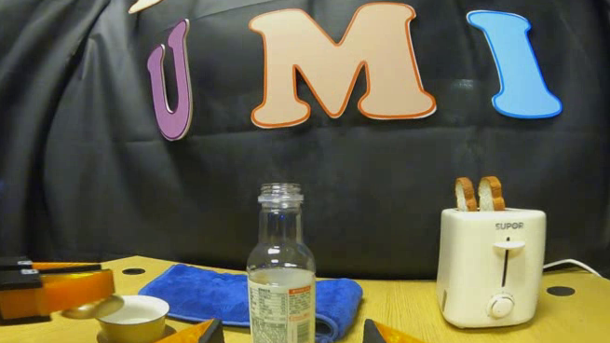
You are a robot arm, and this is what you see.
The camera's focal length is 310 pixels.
The real-world distance between the spot at pixel (417,131) and the spot at pixel (178,61) is approximately 53.7 centimetres.
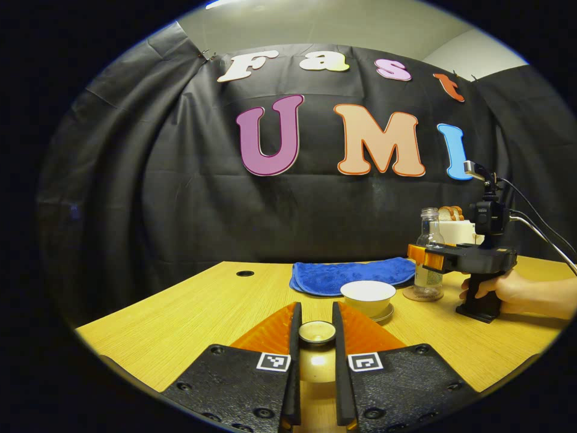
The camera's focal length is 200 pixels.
The real-world distance between the spot at pixel (182,132) and the spot at pixel (370,88) is approximately 80.5 centimetres.
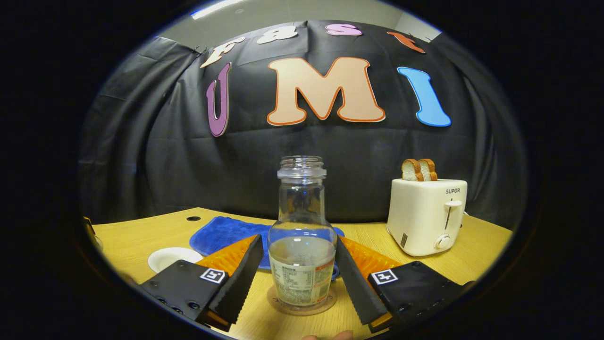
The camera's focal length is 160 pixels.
The real-world distance between the spot at pixel (430,201) and the spot at pixel (318,166) is approximately 22.6 centimetres.
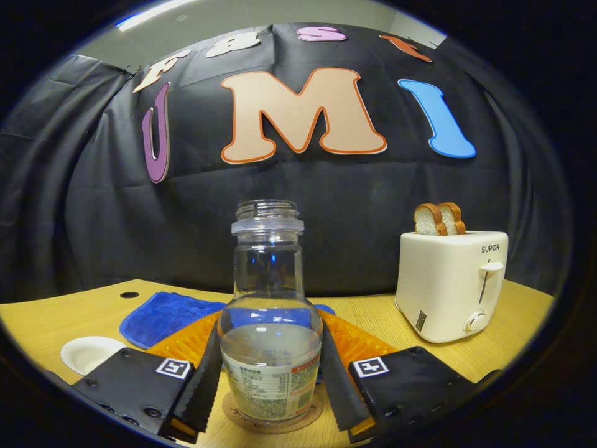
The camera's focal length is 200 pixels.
The real-world distance between the spot at pixel (370,289) and the spot at pixel (276,228) is approximately 42.4 centimetres.
